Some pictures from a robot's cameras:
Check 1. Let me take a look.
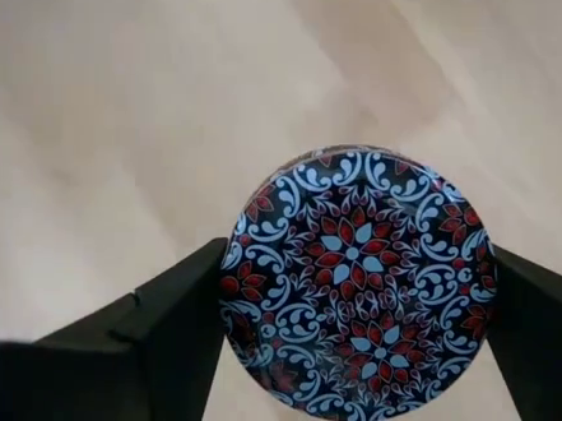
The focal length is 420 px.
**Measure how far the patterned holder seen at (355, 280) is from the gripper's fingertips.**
~19 millimetres

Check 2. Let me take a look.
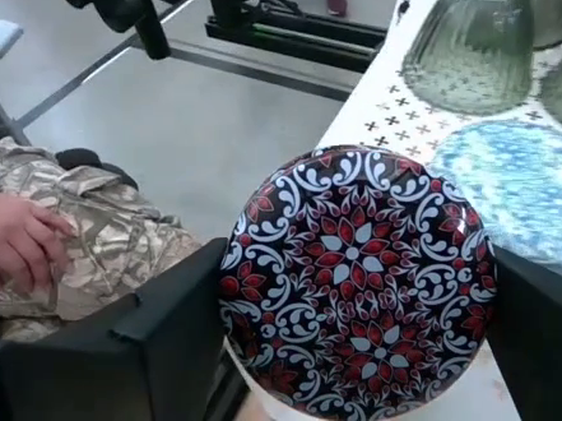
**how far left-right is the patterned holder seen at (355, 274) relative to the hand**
Left 2 millimetres

